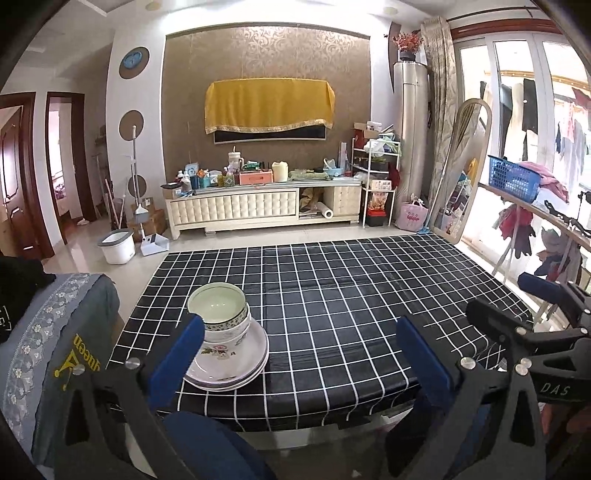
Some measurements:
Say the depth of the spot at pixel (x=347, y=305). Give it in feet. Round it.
2 feet
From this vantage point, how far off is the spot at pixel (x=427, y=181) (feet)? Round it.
7 feet
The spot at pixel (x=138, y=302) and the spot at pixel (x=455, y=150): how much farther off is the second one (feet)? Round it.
4 feet
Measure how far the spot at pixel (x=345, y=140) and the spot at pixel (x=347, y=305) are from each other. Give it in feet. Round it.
7 feet
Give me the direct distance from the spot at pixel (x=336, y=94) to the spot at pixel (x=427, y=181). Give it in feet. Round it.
4 feet
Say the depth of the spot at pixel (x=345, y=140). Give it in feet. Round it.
7 feet
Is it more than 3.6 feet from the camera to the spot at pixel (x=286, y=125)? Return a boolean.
true
